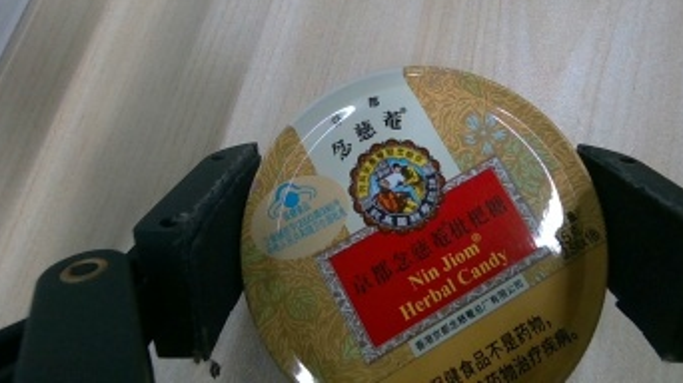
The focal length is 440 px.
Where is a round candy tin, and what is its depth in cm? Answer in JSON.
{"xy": [426, 238], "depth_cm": 8.3}
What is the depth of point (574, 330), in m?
0.07
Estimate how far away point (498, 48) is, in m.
0.12
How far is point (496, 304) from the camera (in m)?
0.08
